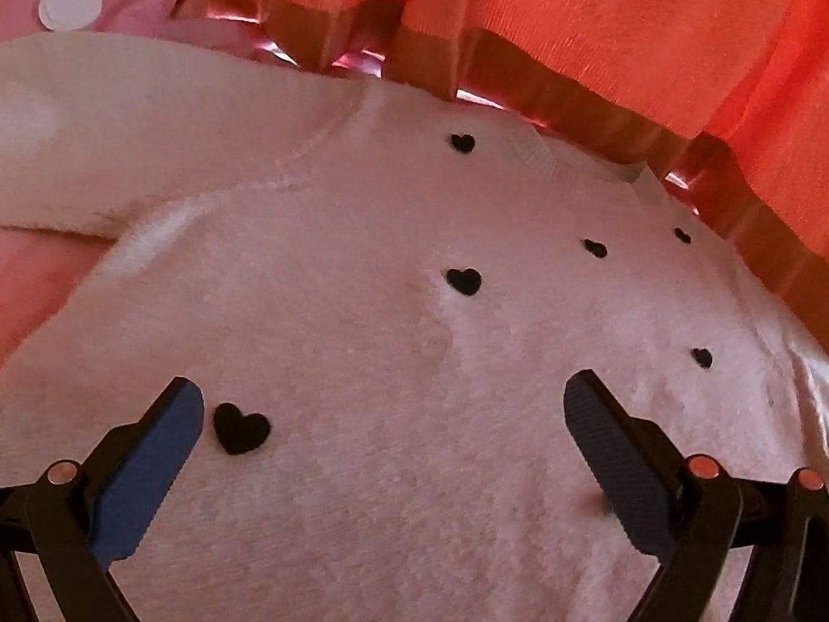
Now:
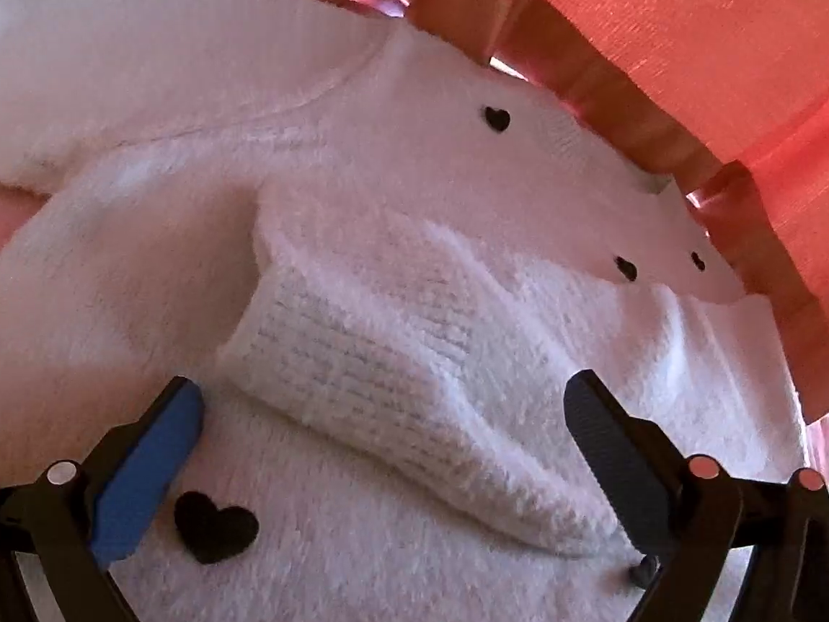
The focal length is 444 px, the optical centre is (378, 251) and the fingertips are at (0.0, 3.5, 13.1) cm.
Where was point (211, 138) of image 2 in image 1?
[229, 190]
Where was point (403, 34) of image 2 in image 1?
[375, 89]
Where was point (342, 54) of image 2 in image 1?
[326, 113]
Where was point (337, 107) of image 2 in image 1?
[326, 155]
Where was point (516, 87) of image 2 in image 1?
[479, 114]
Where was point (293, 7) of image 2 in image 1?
[283, 82]
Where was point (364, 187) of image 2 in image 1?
[354, 213]
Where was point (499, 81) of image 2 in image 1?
[464, 112]
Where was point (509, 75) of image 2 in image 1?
[478, 104]
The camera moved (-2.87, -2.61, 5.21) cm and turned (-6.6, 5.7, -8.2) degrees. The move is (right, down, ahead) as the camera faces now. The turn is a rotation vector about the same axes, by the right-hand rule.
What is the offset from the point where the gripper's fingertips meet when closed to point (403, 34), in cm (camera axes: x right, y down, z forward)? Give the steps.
Same point in image 1: (375, 89)
Lens distortion: large, but it has little effect on this depth
With the camera's turn undone = (375, 89) rotated by (6.6, -5.7, 8.2) degrees = (358, 26)
Shift in x = 358 − 403 = -45 px
Pixels from centre = 358 − 378 = -20 px
Depth = (focal length × move right − pixels from centre × move ahead) / shift = (444 × (-2.87) − (-20) × 5.21) / (-45) = (-1274.28 − (-104.2)) / (-45) = -1170.08 / (-45) = 26.0 cm
Right of the camera ≈ 1.6 cm
Down from the camera ≈ -13.9 cm
From the fingertips = (right, down, depth) − fingertips = (1.6, -13.9, 26.0) − (0.0, 3.5, 13.1) = (1.6, -17.4, 12.9) cm
Between the fingers? no
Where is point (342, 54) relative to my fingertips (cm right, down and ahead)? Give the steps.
Same point in image 1: (326, 113)
Lens distortion: small
With the camera's turn undone = (326, 113) rotated by (6.6, -5.7, 8.2) degrees = (303, 42)
Shift in x = 303 − 342 = -39 px
Pixels from centre = 303 − 378 = -75 px
Depth = (focal length × move right − pixels from centre × move ahead) / shift = (444 × (-2.87) − (-75) × 5.21) / (-39) = (-1274.28 − (-390.75)) / (-39) = -883.53 / (-39) = 22.7 cm
Right of the camera ≈ -2.0 cm
Down from the camera ≈ -10.9 cm
From the fingertips = (right, down, depth) − fingertips = (-2.0, -10.9, 22.7) − (0.0, 3.5, 13.1) = (-2.0, -14.4, 9.6) cm
Between the fingers? no
